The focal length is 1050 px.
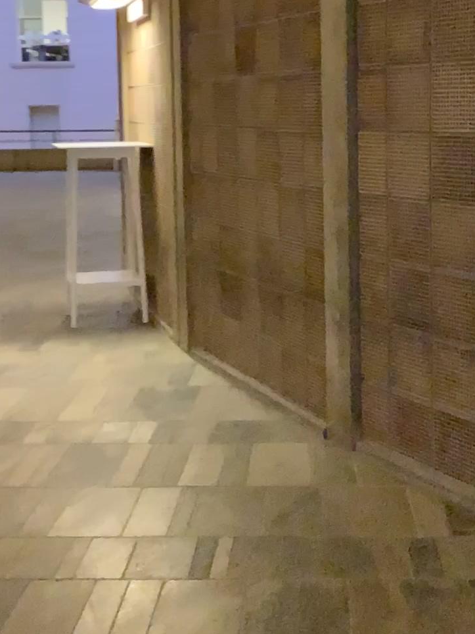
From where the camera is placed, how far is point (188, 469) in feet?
13.8

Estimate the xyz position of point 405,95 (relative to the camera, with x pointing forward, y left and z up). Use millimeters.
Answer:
(3814, -623, 818)

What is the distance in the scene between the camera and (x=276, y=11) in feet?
14.9

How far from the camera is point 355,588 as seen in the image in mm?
3168

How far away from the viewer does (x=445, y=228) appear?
372 cm

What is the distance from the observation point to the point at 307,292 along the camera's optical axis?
462 centimetres

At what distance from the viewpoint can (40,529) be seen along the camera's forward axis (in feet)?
12.0

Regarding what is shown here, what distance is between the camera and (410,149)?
383cm

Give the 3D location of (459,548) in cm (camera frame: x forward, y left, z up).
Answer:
(343, -71, -73)

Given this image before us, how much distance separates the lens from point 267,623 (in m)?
2.98

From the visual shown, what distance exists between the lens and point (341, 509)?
3.75 meters
